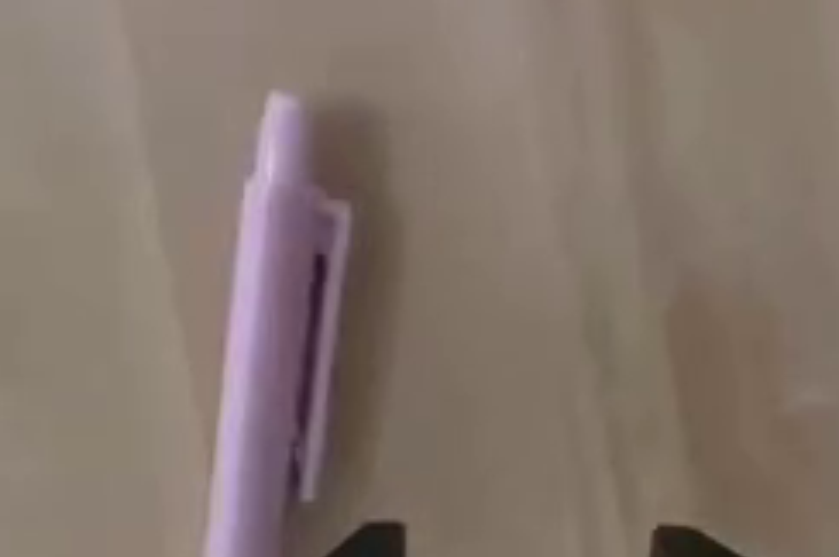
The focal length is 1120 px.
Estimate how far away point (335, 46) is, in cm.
13.5
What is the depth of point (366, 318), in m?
0.139
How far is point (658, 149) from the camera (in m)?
0.138
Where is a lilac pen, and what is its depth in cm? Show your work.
Pixel: (266, 379)
Endpoints: (224, 372), (330, 384)
Size in the image = sqrt((330 - 224)^2 + (384 - 372)^2) = 107 px
True size: about 1.3 cm
Depth = focal length * true size / size in the image = 1120 * 1.3 / 107 = 13.6 cm
